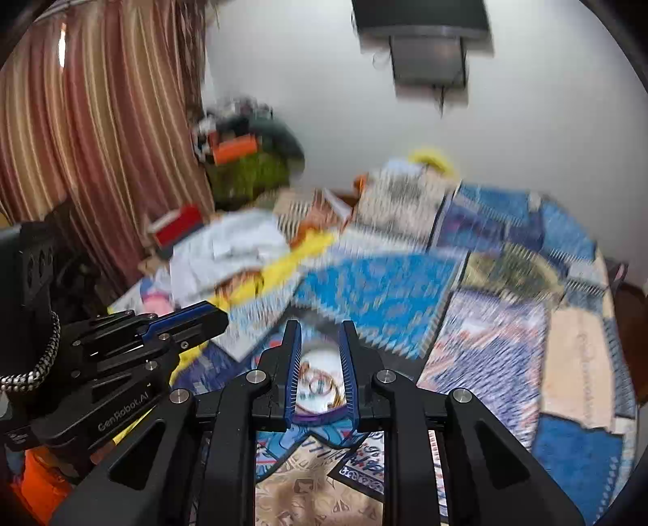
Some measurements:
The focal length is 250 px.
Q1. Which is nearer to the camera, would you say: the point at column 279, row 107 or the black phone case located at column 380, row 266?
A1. I can't see the black phone case here.

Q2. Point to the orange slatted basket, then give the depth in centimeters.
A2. No orange slatted basket in view, so I can't say.

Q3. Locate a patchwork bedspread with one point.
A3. column 384, row 291

